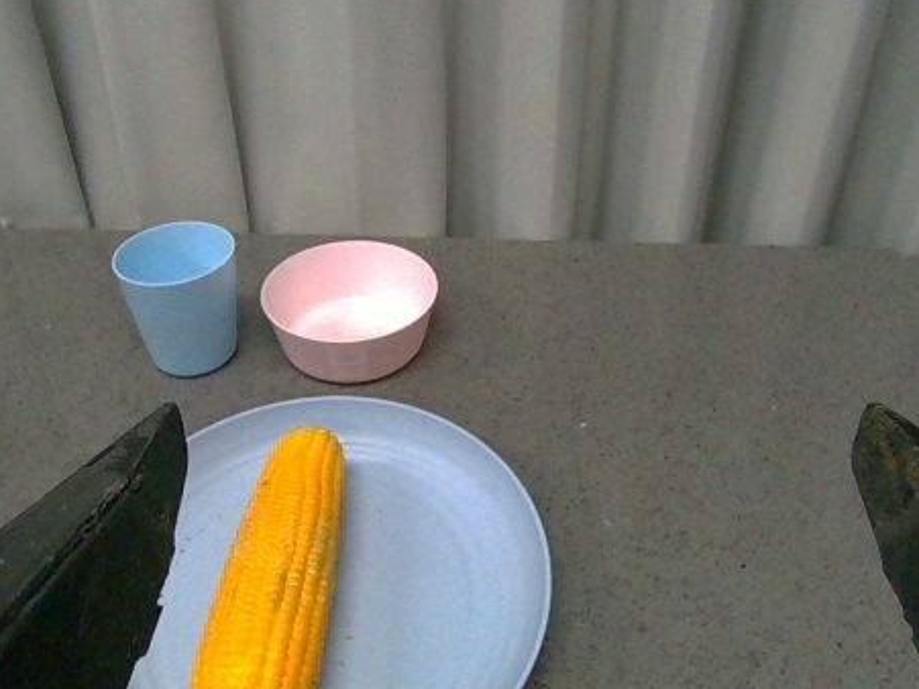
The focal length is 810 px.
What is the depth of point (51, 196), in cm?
70.7
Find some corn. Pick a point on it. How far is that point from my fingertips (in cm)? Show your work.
Where the fingertips would meet: pixel (500, 424), depth ≈ 10.0 cm
Corn: pixel (276, 569), depth ≈ 35.3 cm
Ahead = object depth - fingertip depth = 35.3 - 10.0 = 25.3 cm
Right of the fingertips ≈ -7.8 cm
Down from the fingertips ≈ 12.1 cm
Total distance = √(ahead² + right² + down²) = √(25.3² + (-7.8)² + 12.1²) = 29.1 cm
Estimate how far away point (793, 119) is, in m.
0.648
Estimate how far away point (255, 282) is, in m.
0.645
